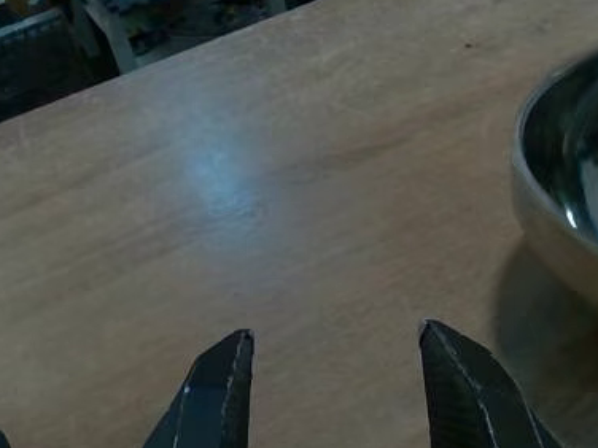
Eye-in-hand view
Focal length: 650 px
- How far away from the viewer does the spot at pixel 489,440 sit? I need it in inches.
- The depth is 3.0 inches.
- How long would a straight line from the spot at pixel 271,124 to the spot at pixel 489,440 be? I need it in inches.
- I'd say 12.6 inches.
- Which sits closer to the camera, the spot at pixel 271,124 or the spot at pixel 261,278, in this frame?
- Should be the spot at pixel 261,278.
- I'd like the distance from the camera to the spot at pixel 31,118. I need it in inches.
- Looks like 18.2 inches.
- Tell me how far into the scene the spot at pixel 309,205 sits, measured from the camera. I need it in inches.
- Somewhere near 12.2 inches.
